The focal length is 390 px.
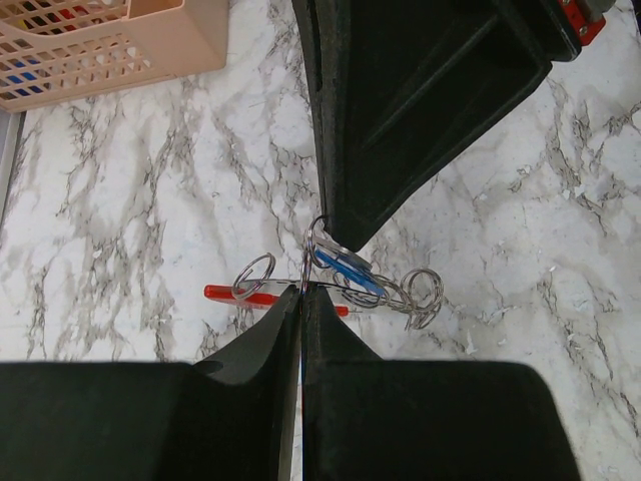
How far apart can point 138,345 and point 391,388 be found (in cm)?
41.8

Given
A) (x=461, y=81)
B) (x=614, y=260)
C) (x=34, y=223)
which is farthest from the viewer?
(x=34, y=223)

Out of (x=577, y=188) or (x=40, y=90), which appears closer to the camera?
(x=577, y=188)

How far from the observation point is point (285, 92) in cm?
42.6

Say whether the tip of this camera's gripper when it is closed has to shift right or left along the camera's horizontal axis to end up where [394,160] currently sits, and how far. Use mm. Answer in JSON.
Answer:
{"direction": "right", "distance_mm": 29}

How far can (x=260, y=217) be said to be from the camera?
0.395 metres

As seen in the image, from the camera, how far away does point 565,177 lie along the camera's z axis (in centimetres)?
33.7

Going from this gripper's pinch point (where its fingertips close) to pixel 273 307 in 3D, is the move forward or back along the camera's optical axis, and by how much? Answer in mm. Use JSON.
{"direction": "back", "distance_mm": 31}

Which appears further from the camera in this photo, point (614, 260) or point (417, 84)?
point (614, 260)

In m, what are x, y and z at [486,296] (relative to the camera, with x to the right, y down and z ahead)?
(0.136, 0.042, 0.328)

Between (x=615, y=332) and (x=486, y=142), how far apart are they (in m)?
0.188

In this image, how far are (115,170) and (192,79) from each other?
0.140 metres

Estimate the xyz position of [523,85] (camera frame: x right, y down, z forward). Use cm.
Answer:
(5.6, -4.5, 10.9)

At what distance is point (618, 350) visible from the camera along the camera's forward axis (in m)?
0.297

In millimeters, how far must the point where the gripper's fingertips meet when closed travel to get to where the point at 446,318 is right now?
218

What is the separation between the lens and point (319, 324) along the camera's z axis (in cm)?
10.2

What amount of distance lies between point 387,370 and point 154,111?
0.506 meters

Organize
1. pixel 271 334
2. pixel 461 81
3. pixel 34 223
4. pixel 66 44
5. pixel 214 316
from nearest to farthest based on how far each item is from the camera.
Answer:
pixel 271 334 → pixel 461 81 → pixel 214 316 → pixel 66 44 → pixel 34 223

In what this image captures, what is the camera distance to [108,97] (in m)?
0.486

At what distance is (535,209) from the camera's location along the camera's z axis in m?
0.336

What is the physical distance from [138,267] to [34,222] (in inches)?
6.52

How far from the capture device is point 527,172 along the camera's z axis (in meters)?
0.345

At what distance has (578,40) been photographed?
3.88 inches

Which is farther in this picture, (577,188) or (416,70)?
(577,188)

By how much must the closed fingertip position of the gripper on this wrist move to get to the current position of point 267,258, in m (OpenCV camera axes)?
(-0.047, -0.007, 0.233)

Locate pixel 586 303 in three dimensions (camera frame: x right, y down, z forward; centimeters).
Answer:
(20.9, 4.6, 31.0)

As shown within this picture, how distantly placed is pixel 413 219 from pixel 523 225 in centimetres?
9.3
